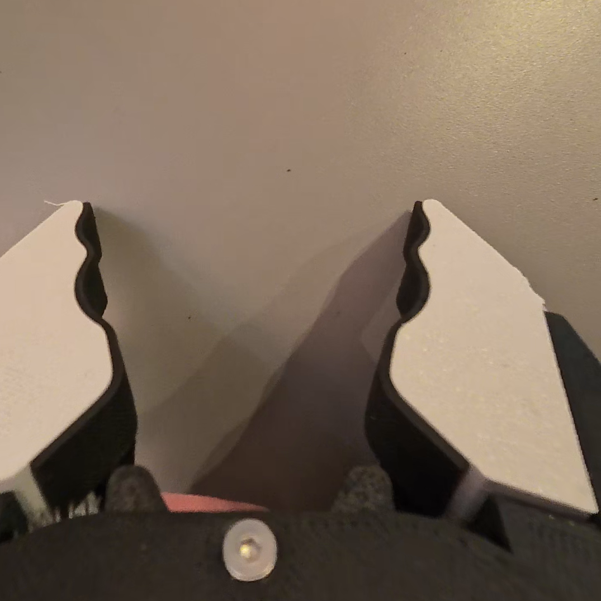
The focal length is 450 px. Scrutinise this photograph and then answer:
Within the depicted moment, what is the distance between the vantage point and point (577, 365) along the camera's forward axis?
0.08 metres

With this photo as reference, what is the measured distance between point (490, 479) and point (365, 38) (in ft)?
0.44

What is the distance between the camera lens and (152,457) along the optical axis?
0.14 meters

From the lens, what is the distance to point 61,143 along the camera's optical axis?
131mm

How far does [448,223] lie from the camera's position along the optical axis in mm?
113

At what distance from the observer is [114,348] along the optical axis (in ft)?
0.25

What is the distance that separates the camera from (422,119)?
0.14 meters

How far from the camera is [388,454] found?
78mm

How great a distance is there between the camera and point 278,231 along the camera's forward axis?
0.456ft

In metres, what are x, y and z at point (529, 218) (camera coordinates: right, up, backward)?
(0.071, 0.028, -0.147)

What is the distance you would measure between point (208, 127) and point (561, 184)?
113mm

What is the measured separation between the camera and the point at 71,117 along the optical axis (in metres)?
0.13

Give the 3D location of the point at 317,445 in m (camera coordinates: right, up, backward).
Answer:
(0.004, -0.040, -0.140)

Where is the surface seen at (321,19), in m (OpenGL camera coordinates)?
(0.007, 0.095, -0.140)

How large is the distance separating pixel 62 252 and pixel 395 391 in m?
0.07
